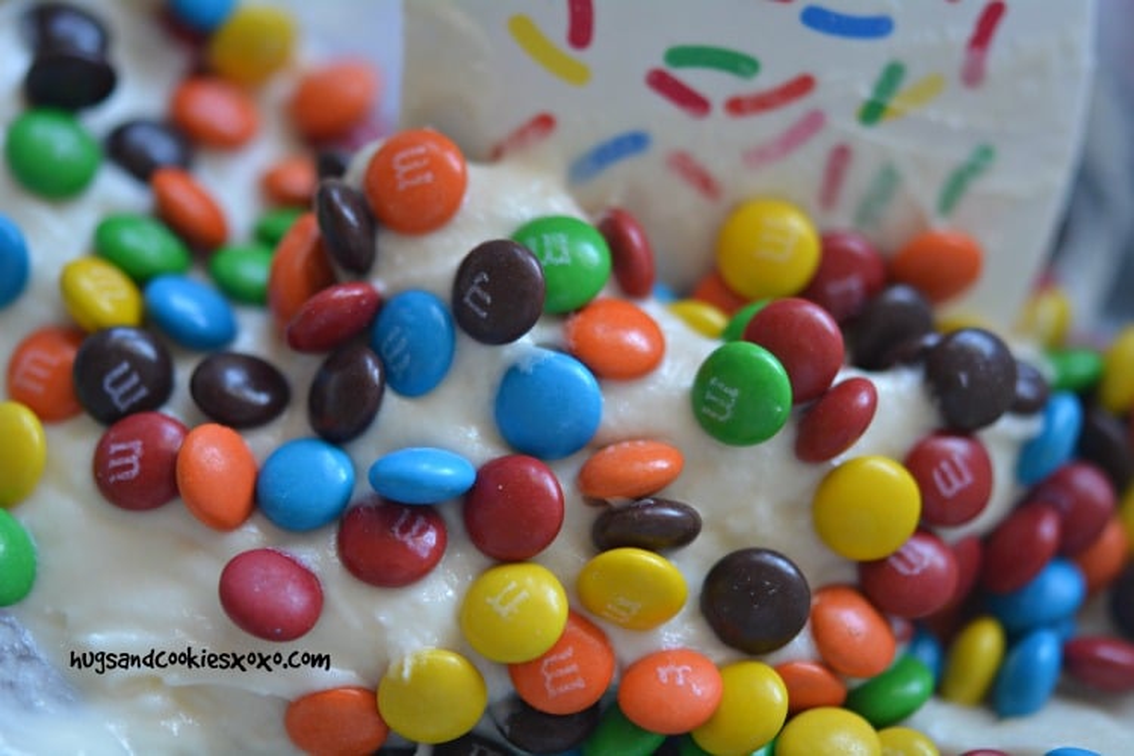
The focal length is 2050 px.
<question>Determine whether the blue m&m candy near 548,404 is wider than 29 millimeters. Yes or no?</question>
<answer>no</answer>
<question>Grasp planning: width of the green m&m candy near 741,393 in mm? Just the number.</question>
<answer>13</answer>
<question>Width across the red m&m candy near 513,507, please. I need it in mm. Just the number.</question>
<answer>13</answer>
